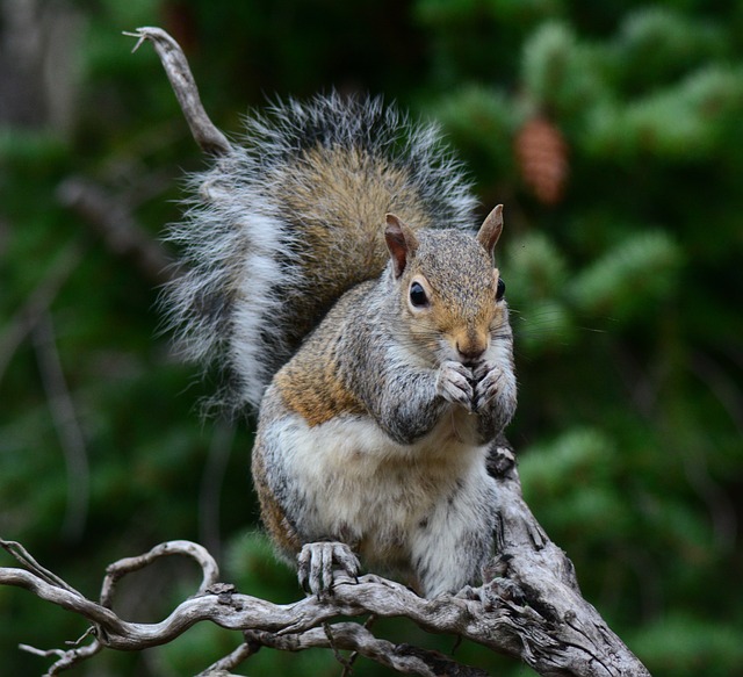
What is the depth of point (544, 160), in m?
4.591
